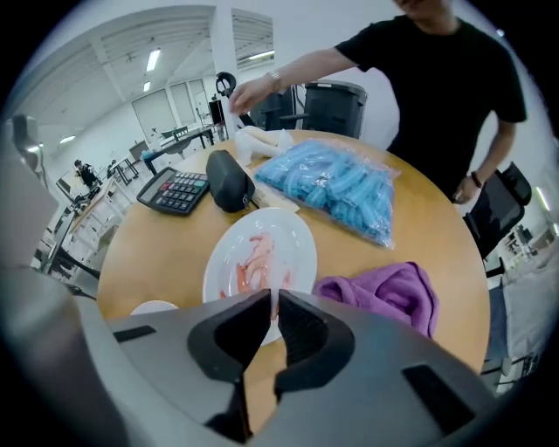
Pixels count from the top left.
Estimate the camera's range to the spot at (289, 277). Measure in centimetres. 14.3
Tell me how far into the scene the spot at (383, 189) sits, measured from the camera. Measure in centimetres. 19.6
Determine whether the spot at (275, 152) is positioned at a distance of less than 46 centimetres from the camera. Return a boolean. true
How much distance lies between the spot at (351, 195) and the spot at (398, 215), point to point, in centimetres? 13.1
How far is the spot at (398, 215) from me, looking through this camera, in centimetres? 20.2
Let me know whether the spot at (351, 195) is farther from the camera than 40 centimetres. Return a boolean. false
